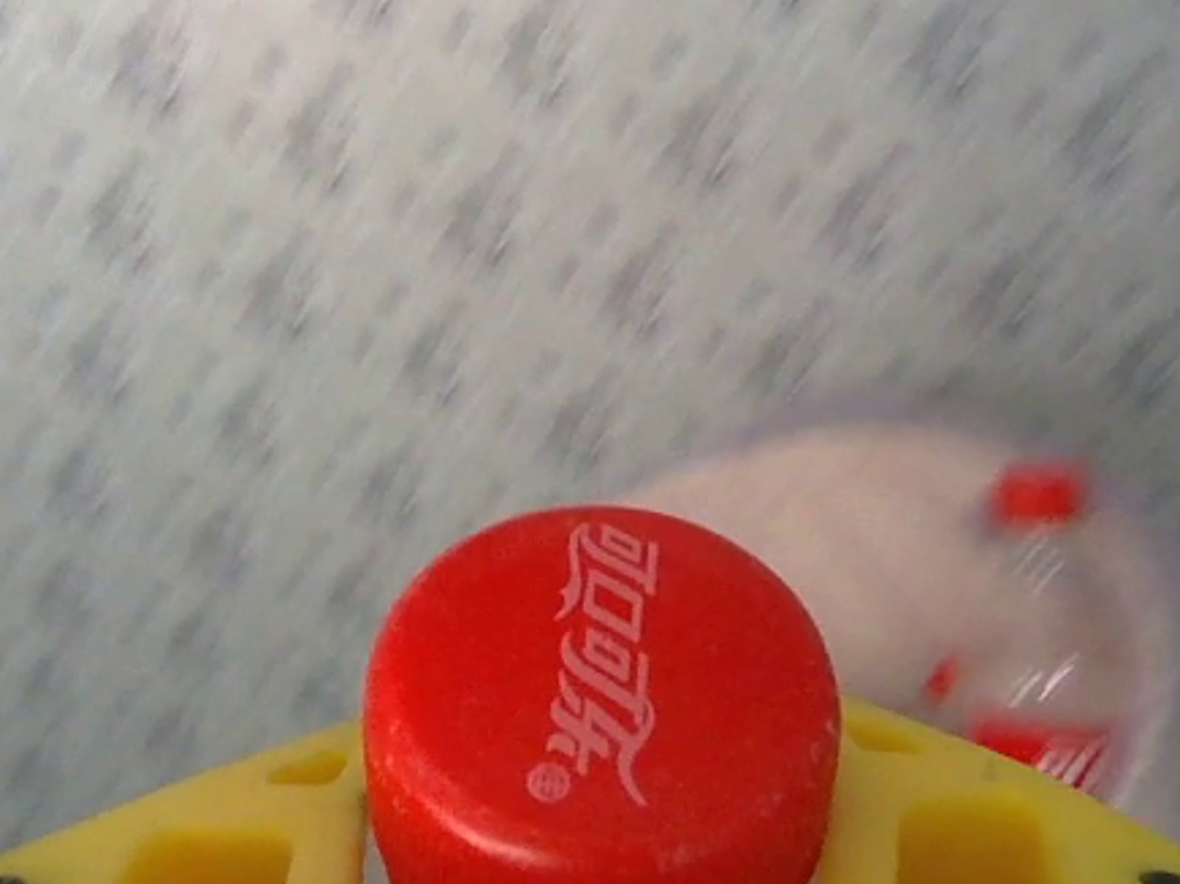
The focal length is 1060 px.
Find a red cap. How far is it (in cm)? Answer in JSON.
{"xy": [603, 711], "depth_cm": 6.5}
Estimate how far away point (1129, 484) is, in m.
0.579
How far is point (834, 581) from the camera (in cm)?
51.3
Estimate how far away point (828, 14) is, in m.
0.472
